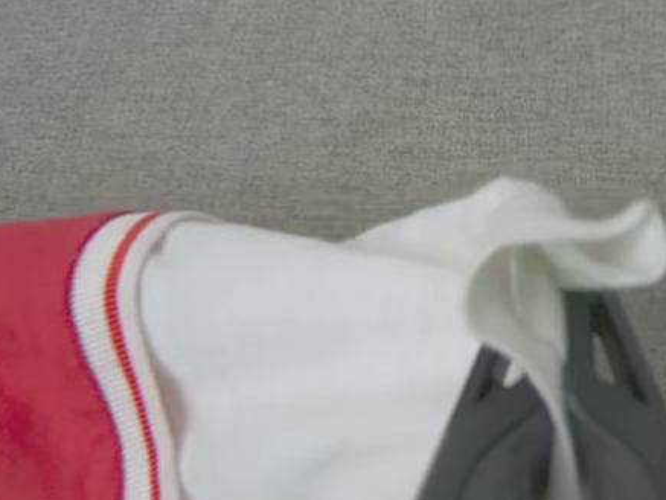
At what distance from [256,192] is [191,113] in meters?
0.039

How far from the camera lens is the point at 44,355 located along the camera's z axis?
0.550 feet

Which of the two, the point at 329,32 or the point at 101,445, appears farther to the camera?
the point at 329,32

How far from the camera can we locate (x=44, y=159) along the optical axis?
260 millimetres

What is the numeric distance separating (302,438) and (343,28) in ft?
0.428

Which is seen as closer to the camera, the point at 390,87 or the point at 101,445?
the point at 101,445

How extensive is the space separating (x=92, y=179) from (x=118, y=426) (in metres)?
0.111

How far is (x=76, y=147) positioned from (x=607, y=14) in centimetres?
16.5

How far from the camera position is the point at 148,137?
0.244 metres

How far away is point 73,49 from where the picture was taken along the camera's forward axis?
10.71 inches

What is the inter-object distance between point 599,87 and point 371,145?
6.4 centimetres

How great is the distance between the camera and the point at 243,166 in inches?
8.82

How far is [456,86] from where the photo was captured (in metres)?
0.203

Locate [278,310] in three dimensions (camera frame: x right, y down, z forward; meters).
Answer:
(-0.009, 0.011, 0.144)

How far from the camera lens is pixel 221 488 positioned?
0.483ft

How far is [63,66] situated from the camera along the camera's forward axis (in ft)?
0.890

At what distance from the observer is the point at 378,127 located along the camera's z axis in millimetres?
209

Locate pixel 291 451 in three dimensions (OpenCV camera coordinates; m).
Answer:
(-0.007, 0.037, 0.143)

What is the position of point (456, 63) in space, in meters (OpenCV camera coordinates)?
(0.033, -0.052, 0.205)

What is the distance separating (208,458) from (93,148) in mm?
134
